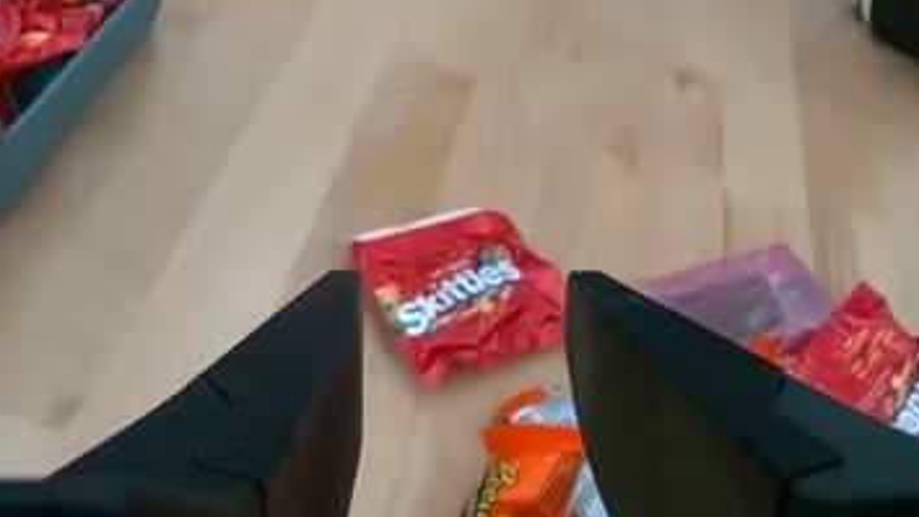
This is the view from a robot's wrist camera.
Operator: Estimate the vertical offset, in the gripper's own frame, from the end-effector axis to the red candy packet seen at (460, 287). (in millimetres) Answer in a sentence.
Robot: The up/down offset of the red candy packet seen at (460, 287) from the tool axis, in the gripper's frame, is 108 millimetres down.
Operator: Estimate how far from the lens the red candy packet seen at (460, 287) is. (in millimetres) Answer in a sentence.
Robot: The range from the camera to the red candy packet seen at (460, 287) is 343 millimetres.
